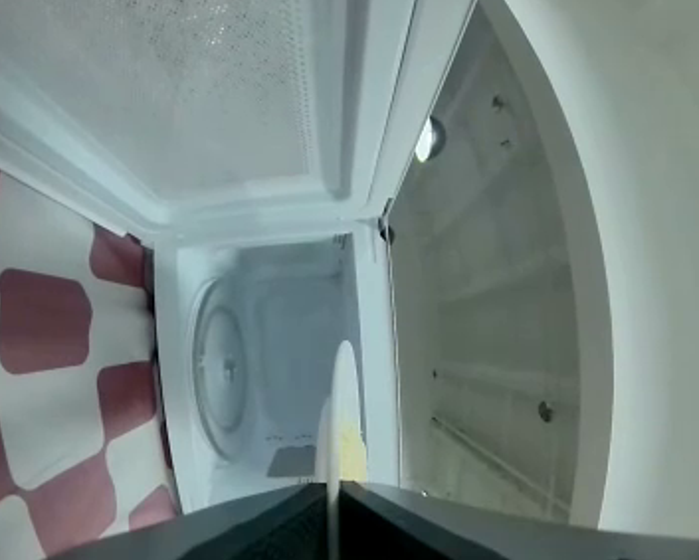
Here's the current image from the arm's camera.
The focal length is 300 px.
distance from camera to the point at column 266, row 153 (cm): 19.0
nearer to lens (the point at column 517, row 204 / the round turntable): round turntable
